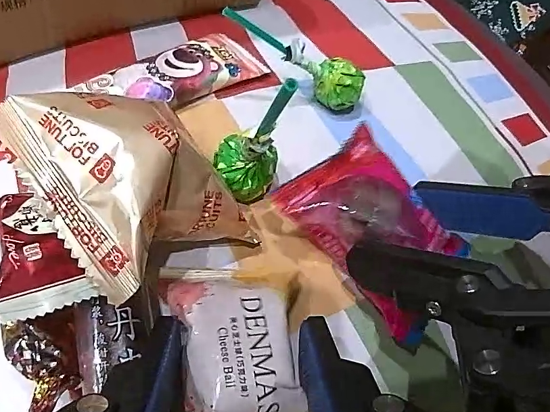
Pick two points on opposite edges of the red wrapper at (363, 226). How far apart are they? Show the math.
Actual size: about 3.6 cm
Edge pixels: (329, 255), (409, 188)
Size in the image = sqrt((409 - 329)^2 + (255 - 188)^2) = 104 px
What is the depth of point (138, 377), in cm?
8.7
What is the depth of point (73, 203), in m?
0.098
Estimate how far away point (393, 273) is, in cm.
11.8
